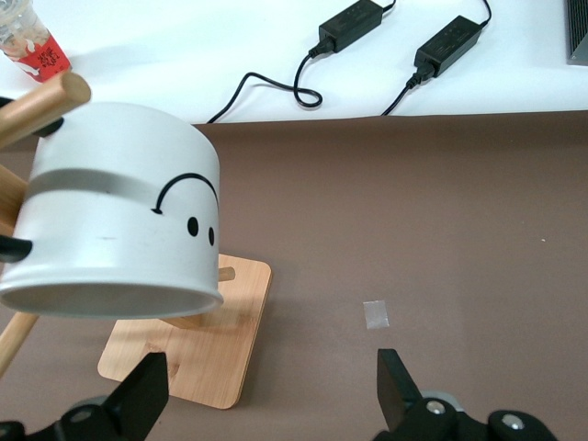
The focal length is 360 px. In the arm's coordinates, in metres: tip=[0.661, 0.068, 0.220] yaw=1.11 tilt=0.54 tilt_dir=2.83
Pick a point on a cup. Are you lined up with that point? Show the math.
Cup: pixel (120, 231)
Where the gripper would land: (308, 377)
Gap right in the image ≈ -0.052 m
Gap up in the image ≈ 0.044 m
Image right, in the arm's axes = (cos(yaw), sin(yaw)) = (cos(1.11), sin(1.11)) = (0.445, 0.896)
Image up, in the arm's axes = (-sin(yaw), cos(yaw)) = (-0.896, 0.445)
Move = gap right × image right + gap up × image up = -0.052 × (0.445, 0.896) + 0.044 × (-0.896, 0.445) = (-0.063, -0.027) m
Target = tip + move = (0.661, 0.068) + (-0.063, -0.027) = (0.598, 0.041) m
Length of the move = √((-0.063)² + (-0.027)²) = 0.069 m
Lined up (within 0.02 m)? 0.069 ≥ 0.02, so no
